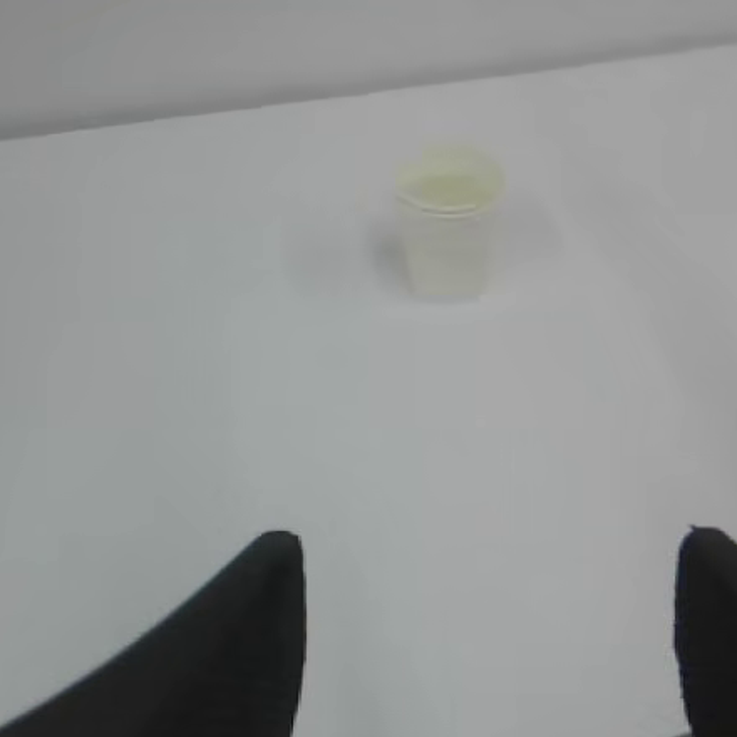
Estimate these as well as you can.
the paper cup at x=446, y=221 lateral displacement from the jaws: 2.2cm left
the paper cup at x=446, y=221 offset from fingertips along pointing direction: 38.0cm
